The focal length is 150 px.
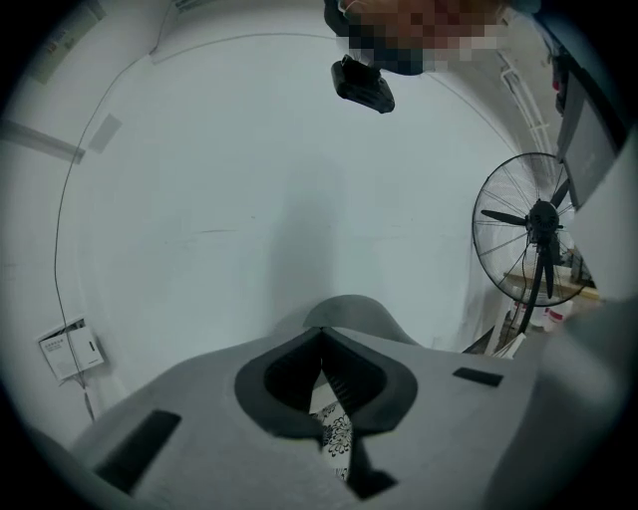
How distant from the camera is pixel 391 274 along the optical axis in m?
0.560

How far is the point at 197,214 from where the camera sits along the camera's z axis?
39.9cm

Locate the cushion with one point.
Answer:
[336, 435]

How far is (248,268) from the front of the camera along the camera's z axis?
45.0cm

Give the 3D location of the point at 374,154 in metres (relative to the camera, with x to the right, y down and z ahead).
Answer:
(0.210, -0.378, 0.497)

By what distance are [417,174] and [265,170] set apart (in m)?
0.613

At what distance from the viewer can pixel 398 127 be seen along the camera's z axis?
50.6 cm

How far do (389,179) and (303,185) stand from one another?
33.4 cm

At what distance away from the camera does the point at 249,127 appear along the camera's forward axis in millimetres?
399

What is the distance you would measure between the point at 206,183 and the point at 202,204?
0.070m

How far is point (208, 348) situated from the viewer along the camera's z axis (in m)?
0.440

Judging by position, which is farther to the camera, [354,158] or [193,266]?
[354,158]

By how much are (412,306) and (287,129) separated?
0.871 meters

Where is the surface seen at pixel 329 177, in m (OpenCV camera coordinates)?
(0.034, -0.255, 0.474)

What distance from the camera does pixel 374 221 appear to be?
522 mm

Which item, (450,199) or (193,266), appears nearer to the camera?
(193,266)

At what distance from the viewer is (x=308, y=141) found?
0.446 metres

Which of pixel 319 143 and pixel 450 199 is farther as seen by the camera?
pixel 450 199
